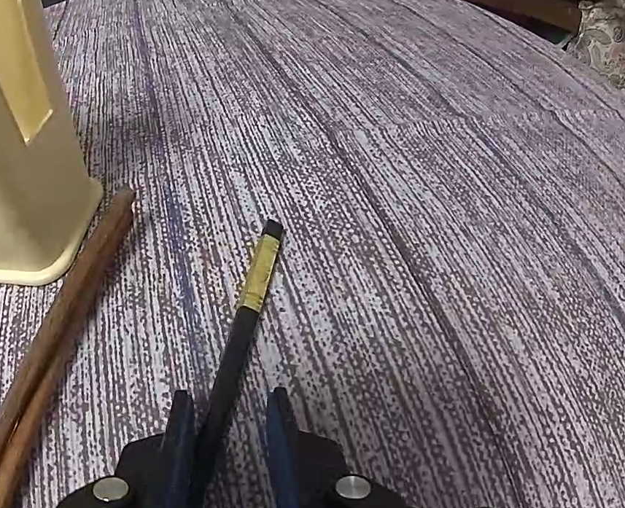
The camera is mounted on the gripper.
From this vantage point, how far off is point x=402, y=3, in cm? Round it. Answer in JSON.
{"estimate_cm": 39}
Find the distance between point x=591, y=393 and the camera. [cm] Round it. Answer in JSON.
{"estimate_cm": 13}
Do you think point x=441, y=100 or point x=421, y=297 is closer to the camera? Answer in JSON.
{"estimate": "point x=421, y=297"}
Depth reading at point x=361, y=56, in cm? Round it. Answer in JSON.
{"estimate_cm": 29}
